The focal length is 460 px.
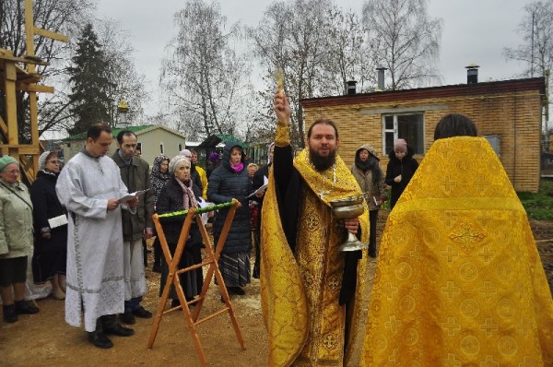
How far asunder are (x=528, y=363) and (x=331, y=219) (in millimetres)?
1330

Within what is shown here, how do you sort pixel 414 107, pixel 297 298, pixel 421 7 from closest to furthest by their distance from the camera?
pixel 297 298 < pixel 414 107 < pixel 421 7

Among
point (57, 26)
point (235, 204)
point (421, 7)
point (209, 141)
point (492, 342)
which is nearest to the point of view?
point (492, 342)

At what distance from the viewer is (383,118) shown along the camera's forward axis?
17.7 meters

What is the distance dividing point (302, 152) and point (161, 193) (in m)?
2.78

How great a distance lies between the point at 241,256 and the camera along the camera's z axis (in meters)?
6.06

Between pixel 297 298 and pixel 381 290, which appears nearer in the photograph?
pixel 381 290

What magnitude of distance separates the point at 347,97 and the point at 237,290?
43.5ft

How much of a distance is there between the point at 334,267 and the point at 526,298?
1.19 metres

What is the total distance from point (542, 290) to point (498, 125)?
48.8 ft

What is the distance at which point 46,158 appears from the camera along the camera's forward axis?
236 inches

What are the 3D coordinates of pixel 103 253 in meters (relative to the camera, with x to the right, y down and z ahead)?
(-1.69, 0.68, 4.46)

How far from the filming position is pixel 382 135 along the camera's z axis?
17.6 m

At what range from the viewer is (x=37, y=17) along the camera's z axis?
24.8 m

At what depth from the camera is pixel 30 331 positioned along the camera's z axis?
16.9ft

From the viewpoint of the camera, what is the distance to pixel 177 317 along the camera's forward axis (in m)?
5.44

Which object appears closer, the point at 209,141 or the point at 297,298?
the point at 297,298

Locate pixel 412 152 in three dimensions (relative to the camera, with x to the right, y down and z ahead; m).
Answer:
(2.36, -0.53, 7.91)

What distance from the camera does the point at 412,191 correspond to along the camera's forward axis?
7.06 ft

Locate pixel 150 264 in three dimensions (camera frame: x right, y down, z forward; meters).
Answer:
(-2.27, 1.46, 8.26)

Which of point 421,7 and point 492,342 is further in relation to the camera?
point 421,7

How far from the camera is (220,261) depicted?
6102 mm

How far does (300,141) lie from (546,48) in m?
25.3
